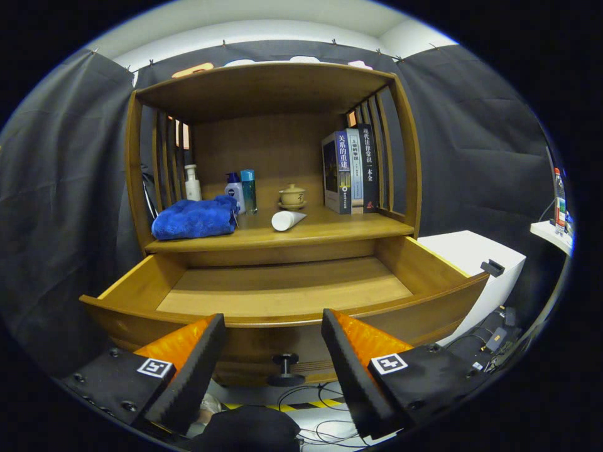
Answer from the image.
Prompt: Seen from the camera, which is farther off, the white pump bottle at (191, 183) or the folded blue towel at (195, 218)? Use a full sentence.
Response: Of the white pump bottle at (191, 183) and the folded blue towel at (195, 218), the one sitting further away is the white pump bottle.

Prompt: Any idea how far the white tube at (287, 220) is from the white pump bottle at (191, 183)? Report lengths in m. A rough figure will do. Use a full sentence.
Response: Measured point to point, the white tube at (287, 220) and the white pump bottle at (191, 183) are 0.35 m apart.

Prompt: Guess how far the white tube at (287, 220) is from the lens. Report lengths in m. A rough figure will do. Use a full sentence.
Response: Seen from the camera, the white tube at (287, 220) lies at a depth of 0.40 m.

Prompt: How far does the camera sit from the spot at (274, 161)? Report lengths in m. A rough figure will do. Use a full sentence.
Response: The spot at (274, 161) has a depth from the camera of 0.66 m.

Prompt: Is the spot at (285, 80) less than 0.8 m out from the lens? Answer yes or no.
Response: Yes.

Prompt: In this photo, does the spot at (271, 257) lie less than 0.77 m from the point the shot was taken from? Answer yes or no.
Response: Yes.

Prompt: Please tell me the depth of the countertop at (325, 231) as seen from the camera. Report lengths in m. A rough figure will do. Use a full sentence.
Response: Seen from the camera, the countertop at (325, 231) lies at a depth of 0.40 m.

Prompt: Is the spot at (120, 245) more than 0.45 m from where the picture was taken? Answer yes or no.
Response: Yes.

